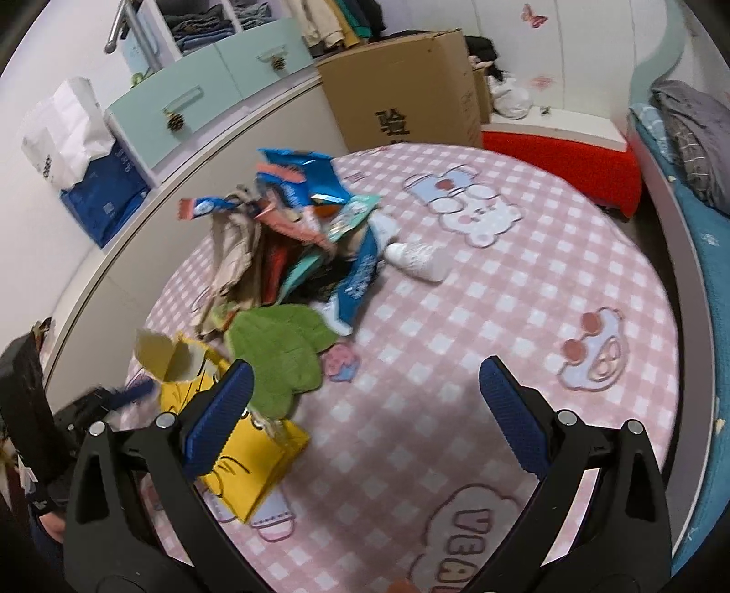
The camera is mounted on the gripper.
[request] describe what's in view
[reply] A wide-angle wrist view of a two-fingered gripper over a pink and white checked surface with cartoon prints, with a pile of colorful wrappers, a green cloth-like item and a yellow package on the left, and a box and a bed in the background.
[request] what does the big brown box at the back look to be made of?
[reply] cardboard
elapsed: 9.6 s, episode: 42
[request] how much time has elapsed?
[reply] 9.6 s have elapsed.
[request] I need to know: is the pink checked rug located at <502, 319> nearer the camera than the spot at <354, 497> is?
[reply] No.
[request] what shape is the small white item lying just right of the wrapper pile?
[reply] roughly cylindrical
